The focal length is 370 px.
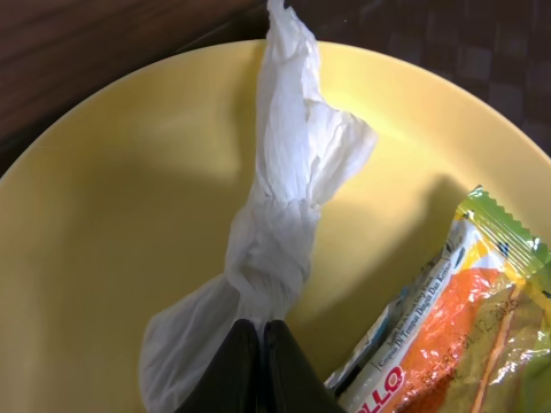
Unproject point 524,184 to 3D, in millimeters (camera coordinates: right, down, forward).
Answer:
(72, -7, 111)

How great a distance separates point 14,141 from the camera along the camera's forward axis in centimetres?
12.8

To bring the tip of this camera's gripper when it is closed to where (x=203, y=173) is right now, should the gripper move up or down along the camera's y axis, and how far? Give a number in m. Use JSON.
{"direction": "up", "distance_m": 0.045}

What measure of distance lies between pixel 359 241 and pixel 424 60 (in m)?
0.07

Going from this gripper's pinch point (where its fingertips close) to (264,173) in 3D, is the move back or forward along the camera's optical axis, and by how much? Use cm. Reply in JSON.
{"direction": "forward", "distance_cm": 2.3}

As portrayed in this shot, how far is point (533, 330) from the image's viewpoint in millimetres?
105

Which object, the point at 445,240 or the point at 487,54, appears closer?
the point at 445,240

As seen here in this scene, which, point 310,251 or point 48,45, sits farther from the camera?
point 48,45

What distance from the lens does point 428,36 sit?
0.14m

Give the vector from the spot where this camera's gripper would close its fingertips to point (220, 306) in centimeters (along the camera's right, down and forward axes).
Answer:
(-0.9, -0.6, 0.7)

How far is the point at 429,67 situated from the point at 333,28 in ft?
0.13

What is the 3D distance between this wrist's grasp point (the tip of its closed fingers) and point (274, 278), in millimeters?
18

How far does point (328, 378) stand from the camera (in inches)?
4.29

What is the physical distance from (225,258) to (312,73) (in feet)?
0.21

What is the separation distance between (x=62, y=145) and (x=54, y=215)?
21mm

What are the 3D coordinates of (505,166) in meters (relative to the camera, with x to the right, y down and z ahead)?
(0.068, -0.012, 0.113)

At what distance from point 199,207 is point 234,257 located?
2.4 centimetres

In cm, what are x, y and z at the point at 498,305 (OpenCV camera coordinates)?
(6.2, 2.8, 10.7)

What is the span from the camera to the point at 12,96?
0.13 meters

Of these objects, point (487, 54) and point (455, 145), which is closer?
point (455, 145)

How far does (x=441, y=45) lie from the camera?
14.2cm

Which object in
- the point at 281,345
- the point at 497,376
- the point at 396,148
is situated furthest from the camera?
the point at 396,148

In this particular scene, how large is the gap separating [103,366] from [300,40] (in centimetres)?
11.5

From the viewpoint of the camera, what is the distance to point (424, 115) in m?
0.12

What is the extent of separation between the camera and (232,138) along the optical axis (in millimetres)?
124

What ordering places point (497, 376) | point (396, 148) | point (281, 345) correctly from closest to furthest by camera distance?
point (281, 345) < point (497, 376) < point (396, 148)

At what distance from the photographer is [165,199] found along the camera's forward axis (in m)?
0.12
